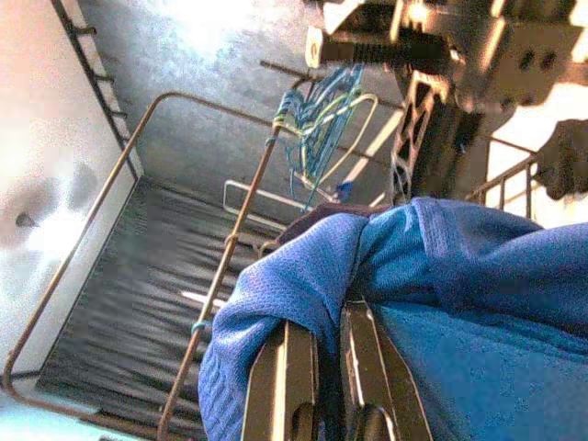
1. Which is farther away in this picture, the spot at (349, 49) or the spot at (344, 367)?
the spot at (349, 49)
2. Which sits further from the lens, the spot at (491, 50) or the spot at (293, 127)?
the spot at (293, 127)
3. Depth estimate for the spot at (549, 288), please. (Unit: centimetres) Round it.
9cm
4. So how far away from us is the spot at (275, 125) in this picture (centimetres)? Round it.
90cm
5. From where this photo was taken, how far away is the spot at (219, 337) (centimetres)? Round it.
9cm
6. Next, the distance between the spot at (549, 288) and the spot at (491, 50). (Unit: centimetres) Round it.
7cm
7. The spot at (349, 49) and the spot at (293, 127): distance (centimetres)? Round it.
77cm
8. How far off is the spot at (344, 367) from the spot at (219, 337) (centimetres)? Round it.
3cm
